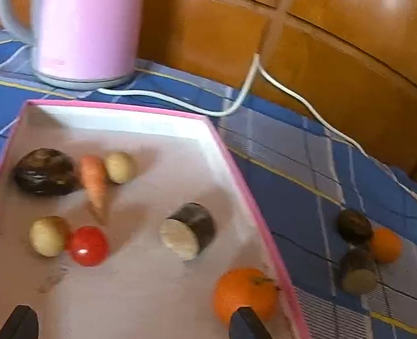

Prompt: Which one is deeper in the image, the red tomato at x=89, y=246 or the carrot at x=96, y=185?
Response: The carrot.

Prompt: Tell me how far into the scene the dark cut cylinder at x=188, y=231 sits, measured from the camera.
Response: 204 mm.

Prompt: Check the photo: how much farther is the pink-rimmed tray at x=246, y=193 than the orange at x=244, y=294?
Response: 87 mm.

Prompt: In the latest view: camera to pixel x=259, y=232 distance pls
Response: 234 mm.

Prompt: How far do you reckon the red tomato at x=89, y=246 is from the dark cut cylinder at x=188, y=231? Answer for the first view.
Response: 63 mm.

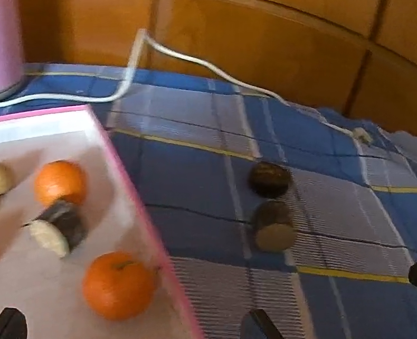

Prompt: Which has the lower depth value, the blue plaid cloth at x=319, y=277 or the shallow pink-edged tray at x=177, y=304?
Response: The shallow pink-edged tray.

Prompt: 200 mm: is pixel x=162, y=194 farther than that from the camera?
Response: Yes.

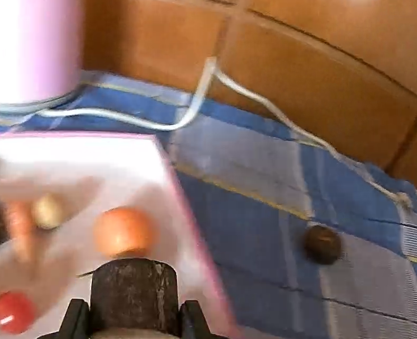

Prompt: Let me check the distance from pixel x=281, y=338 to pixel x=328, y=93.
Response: 426 mm.

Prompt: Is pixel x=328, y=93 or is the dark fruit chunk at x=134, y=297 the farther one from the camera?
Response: Pixel x=328, y=93.

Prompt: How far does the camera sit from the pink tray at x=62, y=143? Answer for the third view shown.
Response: 276 mm.

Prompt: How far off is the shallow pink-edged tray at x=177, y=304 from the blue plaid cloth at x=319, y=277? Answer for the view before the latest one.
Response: 146 mm.

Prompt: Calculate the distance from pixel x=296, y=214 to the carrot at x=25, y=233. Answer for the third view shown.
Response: 279 mm.

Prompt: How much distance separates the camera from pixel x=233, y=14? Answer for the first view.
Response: 506 mm.

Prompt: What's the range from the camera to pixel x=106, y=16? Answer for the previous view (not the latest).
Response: 481 mm.

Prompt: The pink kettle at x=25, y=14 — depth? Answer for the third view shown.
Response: 280 mm.

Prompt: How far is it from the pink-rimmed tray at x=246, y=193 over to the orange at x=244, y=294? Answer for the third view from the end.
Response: 101 mm.

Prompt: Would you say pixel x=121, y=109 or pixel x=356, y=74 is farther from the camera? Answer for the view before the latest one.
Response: Pixel x=356, y=74.

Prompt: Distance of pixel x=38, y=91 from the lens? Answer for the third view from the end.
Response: 361 mm.

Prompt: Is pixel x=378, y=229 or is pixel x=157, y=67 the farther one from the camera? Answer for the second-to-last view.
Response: Pixel x=157, y=67.

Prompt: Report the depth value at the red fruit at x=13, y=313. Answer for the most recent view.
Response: 137 mm.

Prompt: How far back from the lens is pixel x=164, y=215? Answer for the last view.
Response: 262 mm.

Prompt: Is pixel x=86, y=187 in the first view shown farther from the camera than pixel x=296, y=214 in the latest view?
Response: No.

